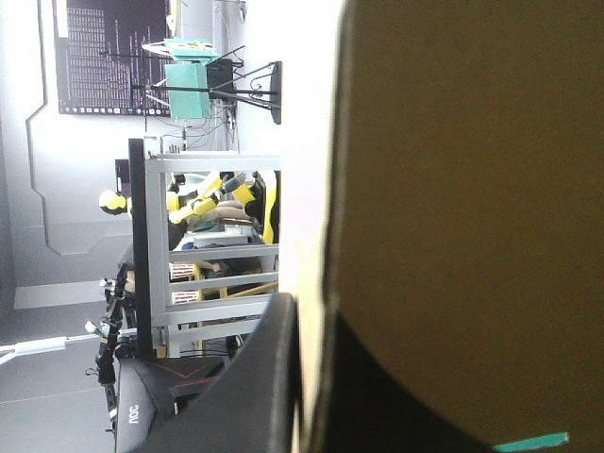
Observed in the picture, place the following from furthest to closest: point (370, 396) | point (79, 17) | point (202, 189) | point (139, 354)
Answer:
point (79, 17), point (202, 189), point (139, 354), point (370, 396)

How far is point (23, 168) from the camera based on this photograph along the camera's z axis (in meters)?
4.642

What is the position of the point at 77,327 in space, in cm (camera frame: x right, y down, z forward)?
(-202.9, 115.1, 433.8)

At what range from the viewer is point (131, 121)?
4.690 m

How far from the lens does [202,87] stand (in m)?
3.095

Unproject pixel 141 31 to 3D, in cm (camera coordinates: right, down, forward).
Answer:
(-150.5, -164.5, 450.4)

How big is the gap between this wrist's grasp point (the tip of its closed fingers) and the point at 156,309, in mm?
1578

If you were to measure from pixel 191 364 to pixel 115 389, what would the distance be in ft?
0.900

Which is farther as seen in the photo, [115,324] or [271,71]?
[271,71]

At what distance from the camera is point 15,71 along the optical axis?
174.51 inches

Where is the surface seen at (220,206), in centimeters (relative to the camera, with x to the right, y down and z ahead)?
(-55.5, 2.1, 331.5)

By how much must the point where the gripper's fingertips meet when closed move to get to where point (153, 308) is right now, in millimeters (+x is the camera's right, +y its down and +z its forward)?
(-491, 323, 1463)

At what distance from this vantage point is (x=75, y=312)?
4.546 metres

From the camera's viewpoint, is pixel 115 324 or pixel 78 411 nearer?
pixel 115 324

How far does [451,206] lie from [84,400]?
13.112ft

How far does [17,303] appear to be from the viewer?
4.613 metres

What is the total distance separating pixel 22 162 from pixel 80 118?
0.722m

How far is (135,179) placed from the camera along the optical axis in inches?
57.61

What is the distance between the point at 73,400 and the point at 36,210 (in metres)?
2.130

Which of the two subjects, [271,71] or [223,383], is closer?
[223,383]

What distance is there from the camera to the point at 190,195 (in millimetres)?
3199

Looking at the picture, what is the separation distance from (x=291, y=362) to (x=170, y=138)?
4887mm

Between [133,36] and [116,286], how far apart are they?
3.378m

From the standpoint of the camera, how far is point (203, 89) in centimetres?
304.3

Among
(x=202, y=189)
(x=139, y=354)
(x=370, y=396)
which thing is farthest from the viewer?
(x=202, y=189)

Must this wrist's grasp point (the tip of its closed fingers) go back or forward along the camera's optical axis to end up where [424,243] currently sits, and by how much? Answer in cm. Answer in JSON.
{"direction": "back", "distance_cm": 2.6}

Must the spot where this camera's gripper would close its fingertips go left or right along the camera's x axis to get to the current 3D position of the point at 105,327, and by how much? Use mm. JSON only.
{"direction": "left", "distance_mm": 677}
